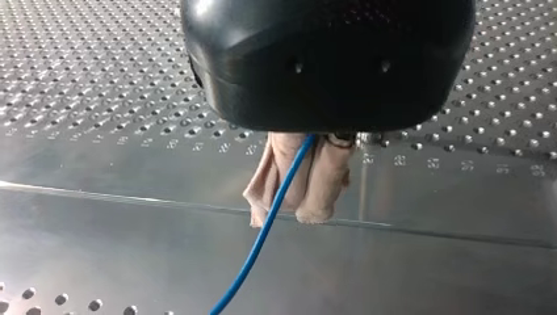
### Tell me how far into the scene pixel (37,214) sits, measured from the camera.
25.1cm

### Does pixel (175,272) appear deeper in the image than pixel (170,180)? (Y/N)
N

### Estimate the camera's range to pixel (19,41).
44.0cm

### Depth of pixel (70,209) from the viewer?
25.2cm

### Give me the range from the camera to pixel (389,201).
23.3cm

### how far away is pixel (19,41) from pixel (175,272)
38.2cm

